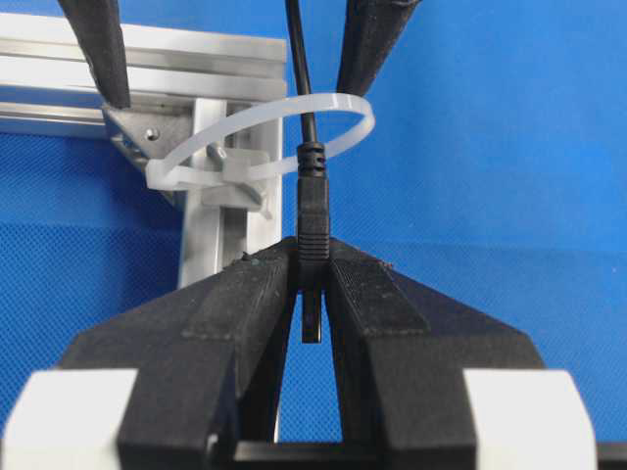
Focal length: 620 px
Tell me if pixel (465, 75) is nearer to the camera than 200 millimetres.
no

Seen from the camera, which is farther off, pixel (418, 152) or pixel (73, 453)?
pixel (418, 152)

Given pixel (621, 160) and pixel (406, 312), return the one closer to the camera.
pixel (406, 312)

Can you measure pixel (621, 160) to pixel (73, 453) in mm?
253

Camera distance of pixel (404, 218) in mm?
227

Estimate the distance between the camera and pixel (215, 116). (in mm)
202

What's the straight distance from pixel (418, 152) over to pixel (215, 116) in mm?
83

